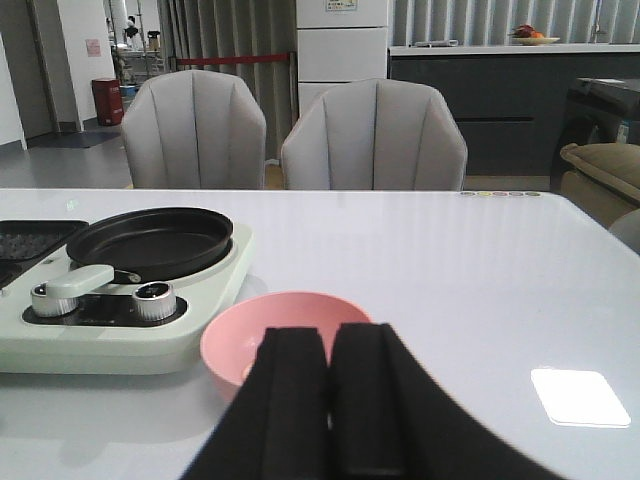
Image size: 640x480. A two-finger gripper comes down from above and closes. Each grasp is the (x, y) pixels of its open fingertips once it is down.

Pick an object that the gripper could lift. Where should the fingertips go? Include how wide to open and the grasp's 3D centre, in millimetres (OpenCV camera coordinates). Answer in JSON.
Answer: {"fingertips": [[120, 313], [188, 300]], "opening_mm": 53, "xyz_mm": [-131, 64, 400]}

